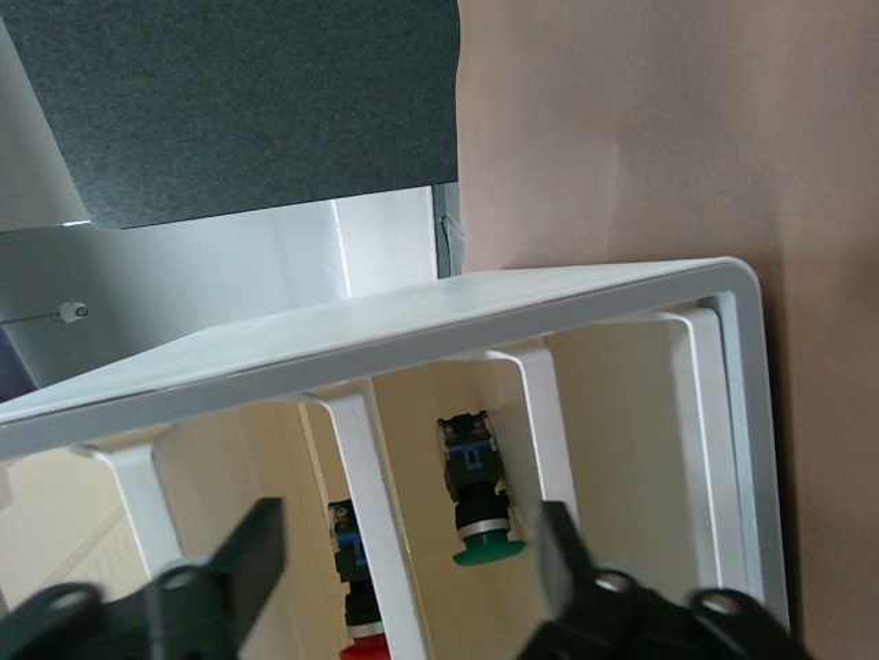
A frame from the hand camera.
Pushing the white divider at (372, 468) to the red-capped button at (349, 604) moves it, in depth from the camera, farther
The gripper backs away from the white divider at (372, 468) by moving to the right.
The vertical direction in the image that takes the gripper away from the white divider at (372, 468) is down.
